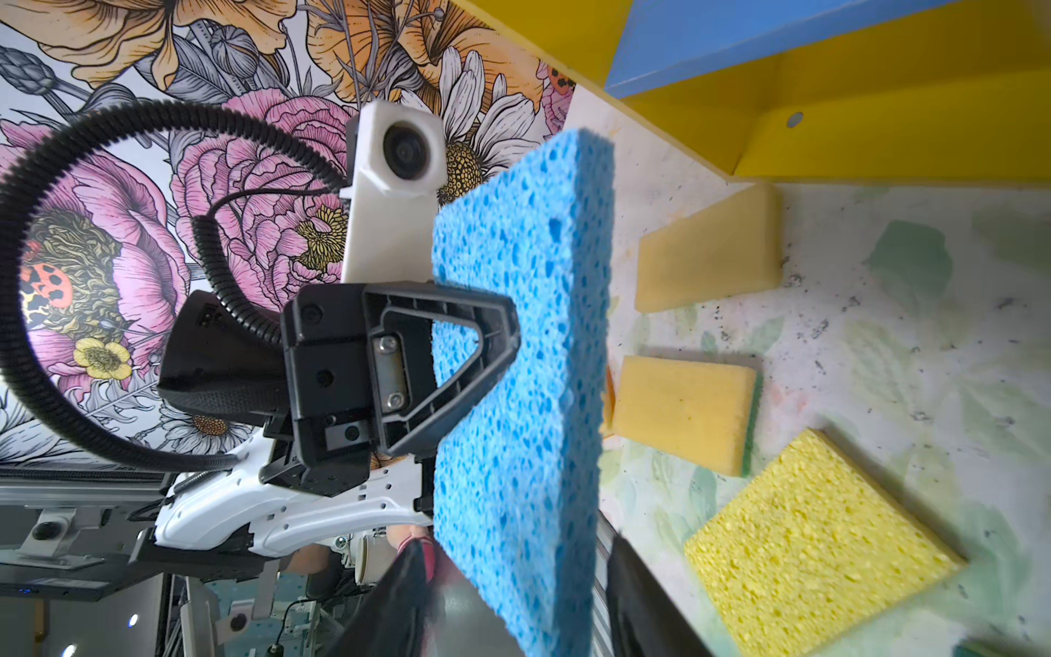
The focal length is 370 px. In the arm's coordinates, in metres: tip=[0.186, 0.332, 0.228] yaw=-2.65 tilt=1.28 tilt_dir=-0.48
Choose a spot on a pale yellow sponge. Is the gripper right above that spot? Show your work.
Pale yellow sponge: pixel (812, 553)
Spot straight below the gripper: (871, 543)
Gap right in the picture ≈ -0.029 m
Gap up in the picture ≈ -0.005 m
Picture right, in the arm's axes = (cos(yaw), sin(yaw)) = (cos(-2.65), sin(-2.65)) = (-0.882, -0.472)
Picture up, in the arm's axes = (-sin(yaw), cos(yaw)) = (0.472, -0.882)
Move = gap right × picture right + gap up × picture up = -0.029 × (-0.882, -0.472) + (-0.005) × (0.472, -0.882) = (0.023, 0.018) m
New position = tip + move = (0.186, 0.332) + (0.023, 0.018) = (0.209, 0.350) m
Distance to move = √(0.023² + 0.018²) = 0.029 m
Lined up (within 0.02 m)? 0.029 ≥ 0.02, so no
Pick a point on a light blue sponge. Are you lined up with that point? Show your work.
Light blue sponge: pixel (523, 238)
Spot straight below the gripper: (871, 543)
Gap right in the picture ≈ 0.030 m (measured in the arm's xy plane; from this camera angle, the point appears left of the landing spot)
Gap up in the picture ≈ 0.070 m
Picture right, in the arm's axes = (cos(yaw), sin(yaw)) = (cos(-2.65), sin(-2.65)) = (-0.882, -0.472)
Picture up, in the arm's axes = (-sin(yaw), cos(yaw)) = (0.472, -0.882)
Move = gap right × picture right + gap up × picture up = 0.030 × (-0.882, -0.472) + 0.070 × (0.472, -0.882) = (0.007, -0.076) m
New position = tip + move = (0.186, 0.332) + (0.007, -0.076) = (0.193, 0.256) m
Distance to move = √(0.007² + (-0.076)²) = 0.076 m
Lined up (within 0.02 m)? 0.076 ≥ 0.02, so no
